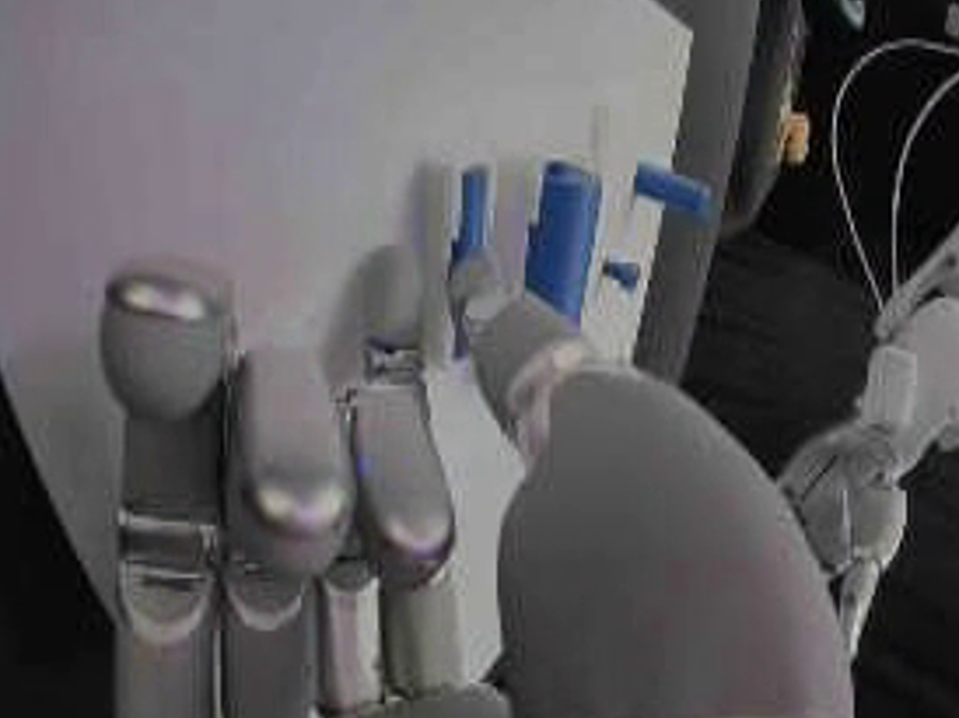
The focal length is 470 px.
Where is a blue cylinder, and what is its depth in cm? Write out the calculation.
Location: (558, 246)
Endpoints: (529, 236), (592, 245)
Size in pixels = √((592 - 529)² + (245 - 236)²) = 64 px
Actual size ≈ 2.2 cm
Depth = focal length · actual size / size in pixels = 470 · 2.2 / 64 = 16.2 cm
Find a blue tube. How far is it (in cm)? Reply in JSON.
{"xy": [670, 190], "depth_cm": 22.6}
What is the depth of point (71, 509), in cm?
8.6
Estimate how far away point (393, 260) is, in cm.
14.0
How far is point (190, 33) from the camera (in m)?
0.075
